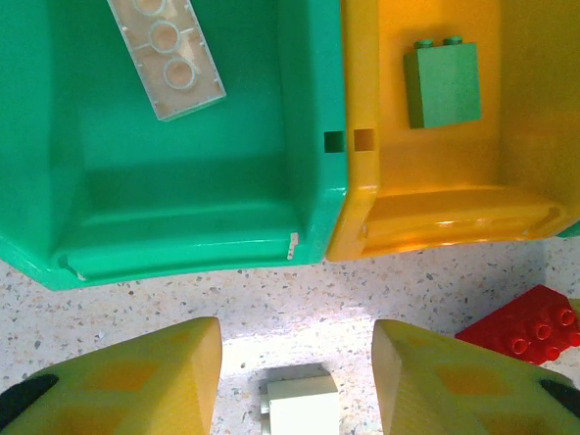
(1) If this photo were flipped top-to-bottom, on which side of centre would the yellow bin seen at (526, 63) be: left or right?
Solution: right
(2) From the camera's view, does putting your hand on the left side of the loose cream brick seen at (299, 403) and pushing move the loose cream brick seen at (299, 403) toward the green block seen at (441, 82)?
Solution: yes
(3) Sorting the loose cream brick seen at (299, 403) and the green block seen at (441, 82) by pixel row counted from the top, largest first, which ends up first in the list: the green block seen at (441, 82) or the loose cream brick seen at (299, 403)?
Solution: the loose cream brick
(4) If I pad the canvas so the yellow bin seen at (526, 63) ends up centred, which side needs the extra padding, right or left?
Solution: right
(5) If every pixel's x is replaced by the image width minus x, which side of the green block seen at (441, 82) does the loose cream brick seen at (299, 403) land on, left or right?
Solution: right
